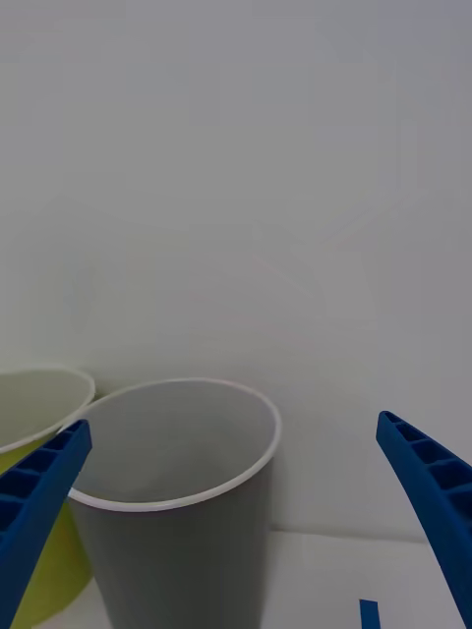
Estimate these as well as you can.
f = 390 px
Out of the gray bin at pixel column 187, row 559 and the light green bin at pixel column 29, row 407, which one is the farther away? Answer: light green bin
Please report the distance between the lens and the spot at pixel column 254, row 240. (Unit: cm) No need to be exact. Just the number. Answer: 41
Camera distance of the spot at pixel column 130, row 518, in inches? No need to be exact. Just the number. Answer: 10
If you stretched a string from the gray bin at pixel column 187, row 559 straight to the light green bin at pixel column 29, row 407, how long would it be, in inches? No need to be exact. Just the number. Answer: 13
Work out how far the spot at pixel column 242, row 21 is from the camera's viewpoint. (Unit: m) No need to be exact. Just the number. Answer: 0.36
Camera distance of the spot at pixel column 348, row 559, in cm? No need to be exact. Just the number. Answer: 46
